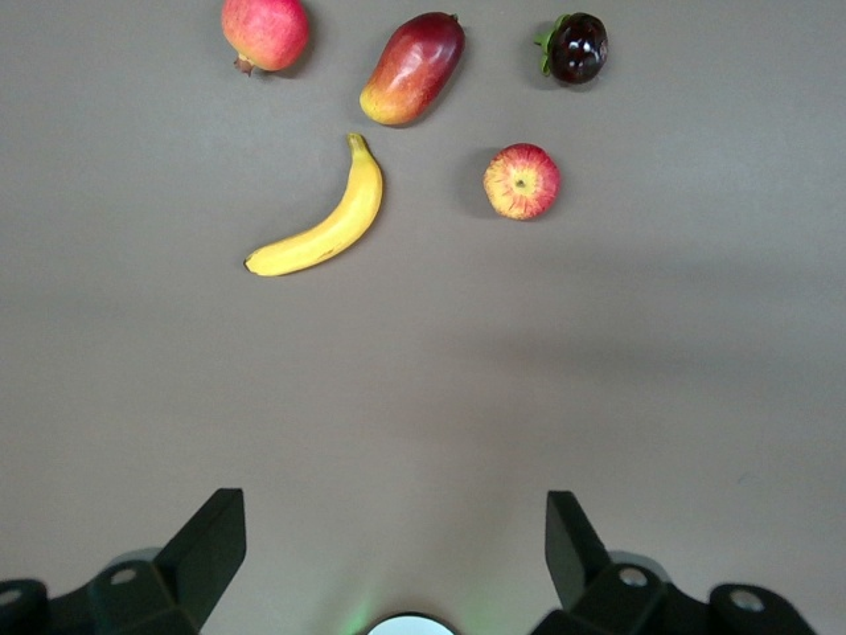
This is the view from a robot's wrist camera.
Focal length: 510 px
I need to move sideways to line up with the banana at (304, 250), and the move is 12 centimeters to the left.
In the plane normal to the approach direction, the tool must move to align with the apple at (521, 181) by 10 centimeters to the right and 17 centimeters up.
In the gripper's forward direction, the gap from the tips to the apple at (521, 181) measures 35 centimeters.
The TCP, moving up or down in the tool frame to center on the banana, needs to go 11 centimeters up.
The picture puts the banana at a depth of 55 centimeters.
